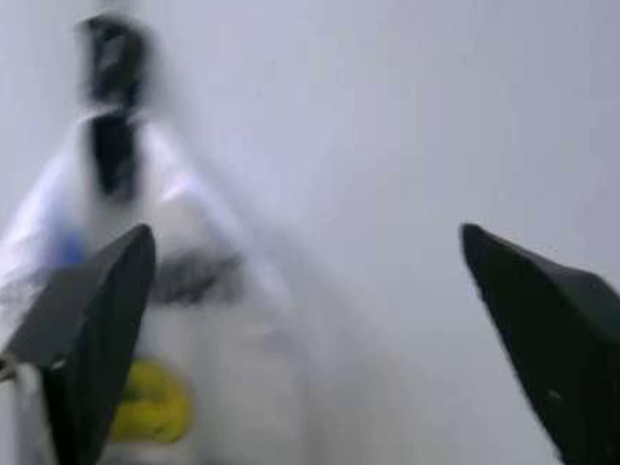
i need the depth for the point at (x=428, y=127)
[millimetres] -> 378 mm
What's the camera's distance to the point at (x=570, y=211)? [millimetres] -> 372 mm
From the camera, how far is the point at (x=222, y=424)? [millimetres] -> 377 mm
